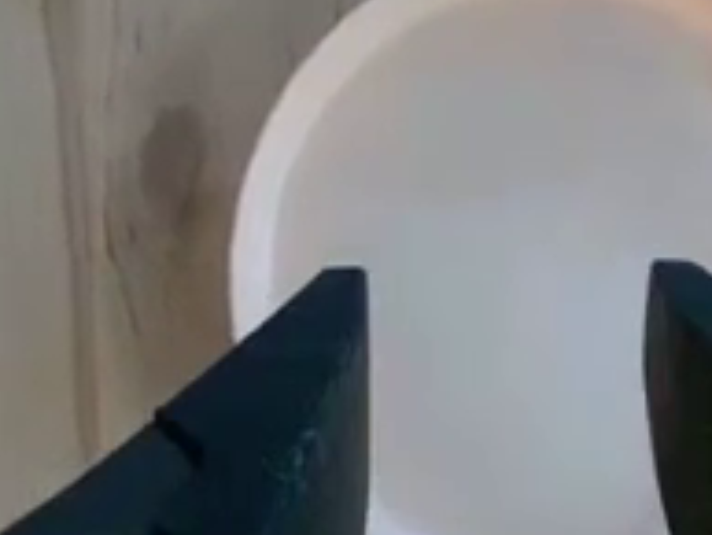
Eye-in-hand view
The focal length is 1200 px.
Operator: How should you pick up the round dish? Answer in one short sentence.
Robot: Grip it gently by the rim and keep it level as you lift.
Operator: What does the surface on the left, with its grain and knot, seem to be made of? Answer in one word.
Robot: Wood
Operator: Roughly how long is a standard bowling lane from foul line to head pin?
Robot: About 18 metres (60 feet).
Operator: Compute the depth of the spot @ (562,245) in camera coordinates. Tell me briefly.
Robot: Roughly 34 centimeters from the viewpoint.
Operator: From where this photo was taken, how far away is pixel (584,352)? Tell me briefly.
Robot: Somewhere near 35 centimeters.
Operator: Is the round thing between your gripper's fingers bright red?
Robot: No, it's a whitish colour.
